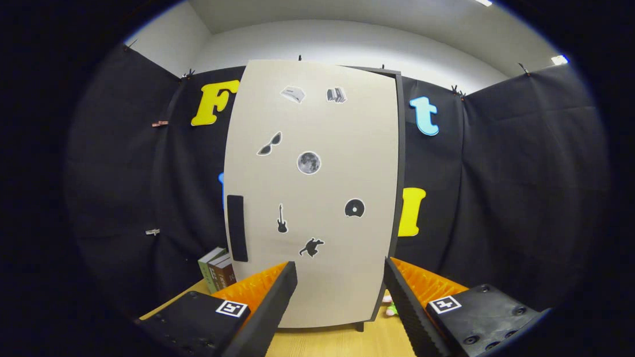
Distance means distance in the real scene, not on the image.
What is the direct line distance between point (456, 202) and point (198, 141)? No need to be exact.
138 cm

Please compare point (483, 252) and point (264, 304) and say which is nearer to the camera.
Point (264, 304)

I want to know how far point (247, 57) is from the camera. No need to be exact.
81 cm

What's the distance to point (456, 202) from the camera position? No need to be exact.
83 cm

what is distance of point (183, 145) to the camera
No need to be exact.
74 cm

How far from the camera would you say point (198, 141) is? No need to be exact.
75 cm

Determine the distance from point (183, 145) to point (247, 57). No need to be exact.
65 cm

